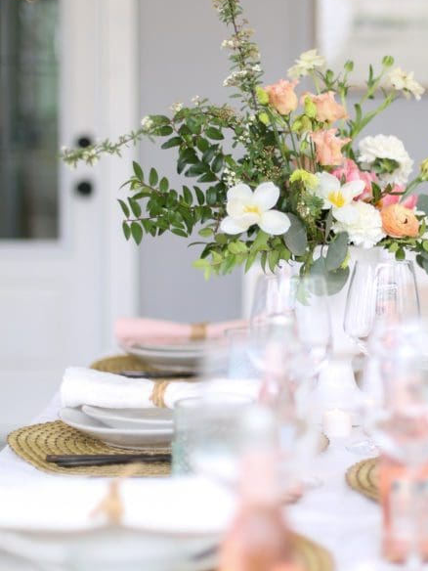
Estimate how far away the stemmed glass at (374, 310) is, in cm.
232.2
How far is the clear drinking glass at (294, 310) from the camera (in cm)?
214.1
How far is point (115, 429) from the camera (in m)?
2.214
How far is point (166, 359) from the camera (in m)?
2.987
